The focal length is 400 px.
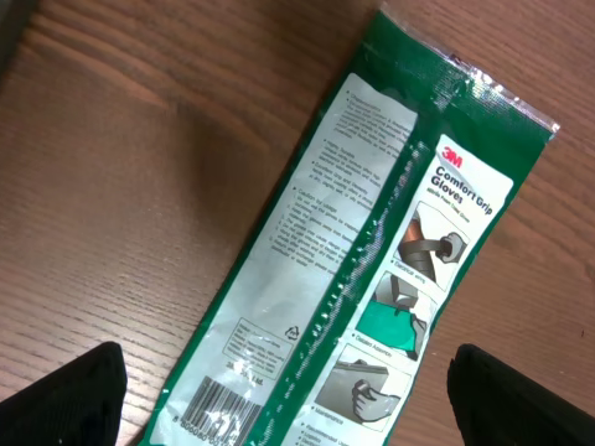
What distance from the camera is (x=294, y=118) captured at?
0.245 m

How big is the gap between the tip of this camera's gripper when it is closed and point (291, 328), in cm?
13.3

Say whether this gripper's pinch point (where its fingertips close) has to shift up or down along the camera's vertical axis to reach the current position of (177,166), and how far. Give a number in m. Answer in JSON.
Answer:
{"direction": "up", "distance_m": 0.066}

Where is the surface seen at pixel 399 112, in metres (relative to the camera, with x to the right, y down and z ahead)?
(0.062, -0.067, 0.247)

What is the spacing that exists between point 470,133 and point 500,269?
0.095 meters

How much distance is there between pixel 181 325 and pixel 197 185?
81 millimetres

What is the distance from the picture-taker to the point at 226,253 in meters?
0.235

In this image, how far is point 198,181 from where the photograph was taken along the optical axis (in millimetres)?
232

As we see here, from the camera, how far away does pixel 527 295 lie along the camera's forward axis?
28.1 cm

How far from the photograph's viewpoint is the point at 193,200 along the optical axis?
9.11 inches

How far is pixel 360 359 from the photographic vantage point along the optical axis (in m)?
0.234

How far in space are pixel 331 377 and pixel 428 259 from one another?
3.54 inches

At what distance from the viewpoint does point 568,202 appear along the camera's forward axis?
0.949 feet

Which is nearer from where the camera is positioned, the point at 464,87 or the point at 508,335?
the point at 464,87

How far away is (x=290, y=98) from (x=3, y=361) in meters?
0.218

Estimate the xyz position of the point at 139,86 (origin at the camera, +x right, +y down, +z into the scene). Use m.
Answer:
(-0.090, -0.078, 0.225)

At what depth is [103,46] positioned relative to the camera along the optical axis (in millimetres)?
221

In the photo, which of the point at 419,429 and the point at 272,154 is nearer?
the point at 272,154

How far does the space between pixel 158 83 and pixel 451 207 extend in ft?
0.624

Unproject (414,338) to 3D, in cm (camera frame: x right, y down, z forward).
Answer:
(7.0, 6.9, 24.3)

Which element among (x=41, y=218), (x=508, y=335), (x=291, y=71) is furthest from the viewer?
(x=508, y=335)

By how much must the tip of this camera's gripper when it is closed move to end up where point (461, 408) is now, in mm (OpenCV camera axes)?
(41, 7, -5)

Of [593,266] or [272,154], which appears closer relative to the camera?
[272,154]

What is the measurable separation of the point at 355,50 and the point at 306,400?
214 millimetres

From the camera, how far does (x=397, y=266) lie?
0.239 m

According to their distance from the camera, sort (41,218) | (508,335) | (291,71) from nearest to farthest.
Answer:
(41,218)
(291,71)
(508,335)

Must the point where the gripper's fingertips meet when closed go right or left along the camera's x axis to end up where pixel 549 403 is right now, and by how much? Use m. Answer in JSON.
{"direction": "right", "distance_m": 0.045}
